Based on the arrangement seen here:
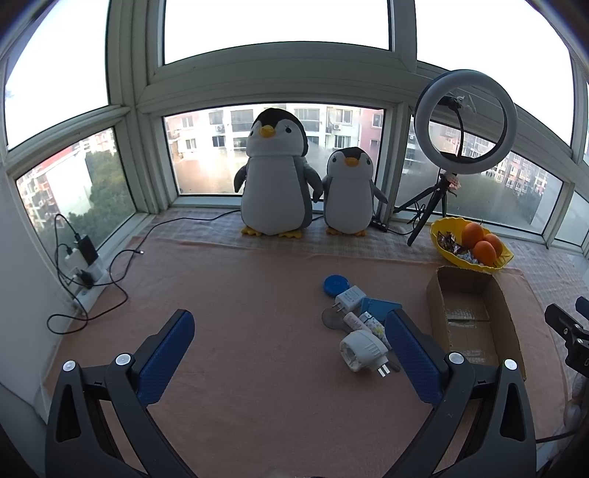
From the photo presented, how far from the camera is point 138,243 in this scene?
53.6 cm

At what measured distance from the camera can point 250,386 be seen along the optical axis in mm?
278

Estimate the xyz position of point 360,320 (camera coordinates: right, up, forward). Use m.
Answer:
(0.118, -0.126, 0.351)

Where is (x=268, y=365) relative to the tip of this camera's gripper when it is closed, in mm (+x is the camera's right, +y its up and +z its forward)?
(-33, -146, 175)

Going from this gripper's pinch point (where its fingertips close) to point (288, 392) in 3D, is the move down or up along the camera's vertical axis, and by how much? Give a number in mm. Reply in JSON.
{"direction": "down", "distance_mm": 174}

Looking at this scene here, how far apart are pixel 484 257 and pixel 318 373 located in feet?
1.60

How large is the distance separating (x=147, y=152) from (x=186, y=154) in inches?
5.08

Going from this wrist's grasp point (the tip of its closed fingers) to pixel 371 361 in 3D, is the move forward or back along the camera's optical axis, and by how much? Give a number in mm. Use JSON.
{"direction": "forward", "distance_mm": 132}

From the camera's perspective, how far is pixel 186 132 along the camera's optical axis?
569 millimetres

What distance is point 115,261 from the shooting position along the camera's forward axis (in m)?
0.48

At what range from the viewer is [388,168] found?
0.52m

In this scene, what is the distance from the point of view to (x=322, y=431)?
0.22 metres

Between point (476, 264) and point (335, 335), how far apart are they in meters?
0.36

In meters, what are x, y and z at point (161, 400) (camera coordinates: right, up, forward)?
(-0.195, -0.237, 0.240)

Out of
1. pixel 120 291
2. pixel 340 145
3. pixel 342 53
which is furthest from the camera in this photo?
pixel 340 145

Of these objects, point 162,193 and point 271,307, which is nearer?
point 271,307

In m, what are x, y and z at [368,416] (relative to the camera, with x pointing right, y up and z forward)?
(0.108, -0.238, 0.232)

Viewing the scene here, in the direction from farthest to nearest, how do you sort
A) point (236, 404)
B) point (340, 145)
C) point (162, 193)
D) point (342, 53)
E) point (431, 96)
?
1. point (162, 193)
2. point (340, 145)
3. point (342, 53)
4. point (431, 96)
5. point (236, 404)

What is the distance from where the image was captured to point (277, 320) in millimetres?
369

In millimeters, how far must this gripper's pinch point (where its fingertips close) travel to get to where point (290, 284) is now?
307

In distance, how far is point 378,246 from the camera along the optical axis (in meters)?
0.52

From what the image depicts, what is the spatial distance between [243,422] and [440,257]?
552mm

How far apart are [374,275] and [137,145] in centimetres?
72.7

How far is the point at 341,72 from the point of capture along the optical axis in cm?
37.0

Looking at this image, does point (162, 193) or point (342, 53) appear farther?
point (162, 193)

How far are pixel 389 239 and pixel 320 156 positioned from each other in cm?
28.6
